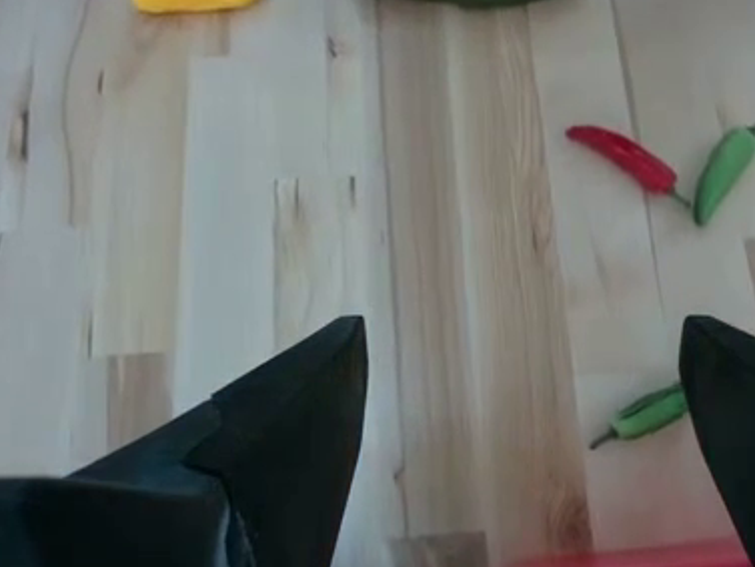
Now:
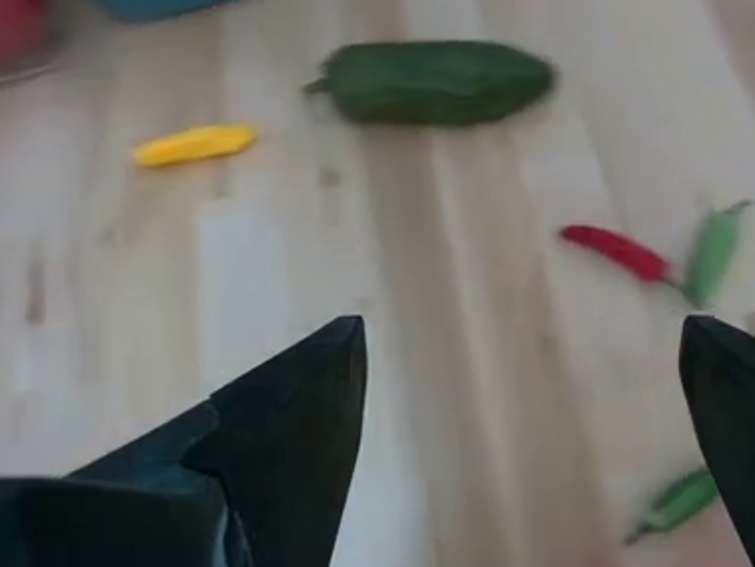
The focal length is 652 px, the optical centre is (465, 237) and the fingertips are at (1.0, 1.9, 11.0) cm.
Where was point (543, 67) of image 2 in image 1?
out of view
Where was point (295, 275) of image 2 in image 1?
[288, 146]
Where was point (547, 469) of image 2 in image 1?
[522, 368]
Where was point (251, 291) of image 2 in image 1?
[242, 157]
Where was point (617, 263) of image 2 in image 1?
[623, 170]
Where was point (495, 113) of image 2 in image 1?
out of view
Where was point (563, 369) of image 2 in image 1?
[553, 271]
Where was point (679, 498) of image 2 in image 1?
[649, 409]
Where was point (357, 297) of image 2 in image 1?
[349, 175]
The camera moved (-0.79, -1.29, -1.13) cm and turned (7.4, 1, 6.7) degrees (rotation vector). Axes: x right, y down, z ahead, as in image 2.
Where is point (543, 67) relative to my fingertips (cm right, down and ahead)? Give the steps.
Match in image 1: out of view, so can't triangulate
Estimated depth ≈ 35.2 cm
Right of the camera = (x − centre x) × depth ÷ focal length = (543 − 465) × 35.2 ÷ 652 = 4.2 cm
Down from the camera = (y − centre y) × depth ÷ focal length = (67 − 237) × 35.2 ÷ 652 = -9.2 cm
Offset = (right, down, depth) − fingertips = (4.2, -9.2, 35.2) − (1.0, 1.9, 11.0) = (3.2, -11.1, 24.2) cm
Between the fingers? no
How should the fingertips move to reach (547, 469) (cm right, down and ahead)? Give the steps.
Match in image 1: (522, 368)
Lens distortion: small, but the point shifts too little to triangulate reliably
Estimated depth ≈ 28.7 cm
Right of the camera = (x − centre x) × depth ÷ focal length = (547 − 465) × 28.7 ÷ 652 = 3.6 cm
Down from the camera = (y − centre y) × depth ÷ focal length = (469 − 237) × 28.7 ÷ 652 = 10.2 cm
Offset = (right, down, depth) − fingertips = (3.6, 10.2, 28.7) − (1.0, 1.9, 11.0) = (2.6, 8.3, 17.7) cm
Between the fingers? no
